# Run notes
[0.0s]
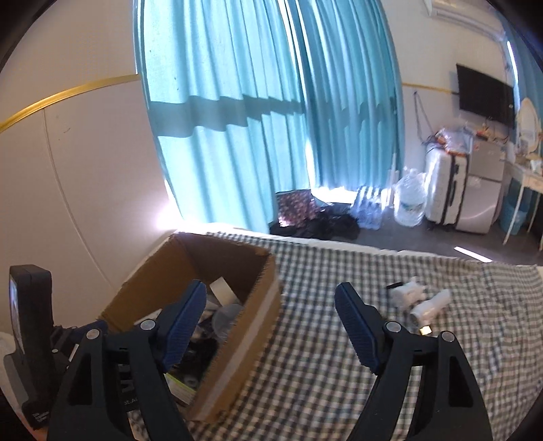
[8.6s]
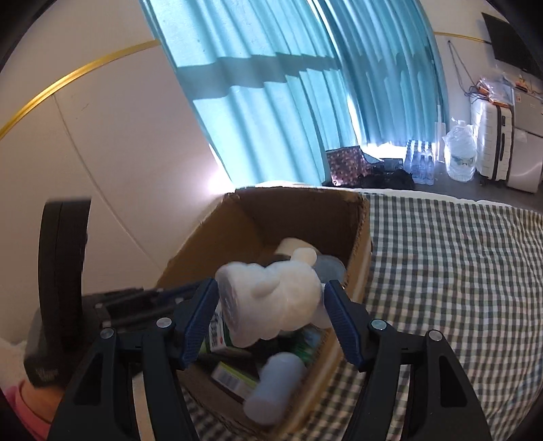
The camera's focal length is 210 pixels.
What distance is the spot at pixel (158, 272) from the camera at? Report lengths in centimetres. about 48.1 centimeters
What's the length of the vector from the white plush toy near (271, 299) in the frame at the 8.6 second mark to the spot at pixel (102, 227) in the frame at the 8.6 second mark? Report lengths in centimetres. about 45.2 centimeters
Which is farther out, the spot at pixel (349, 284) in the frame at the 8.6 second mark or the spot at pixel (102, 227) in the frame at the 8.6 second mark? the spot at pixel (102, 227) in the frame at the 8.6 second mark
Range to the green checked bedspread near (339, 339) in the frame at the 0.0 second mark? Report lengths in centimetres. about 30.7 centimeters
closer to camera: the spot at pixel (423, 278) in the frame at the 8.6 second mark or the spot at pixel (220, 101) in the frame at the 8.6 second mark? the spot at pixel (423, 278) in the frame at the 8.6 second mark
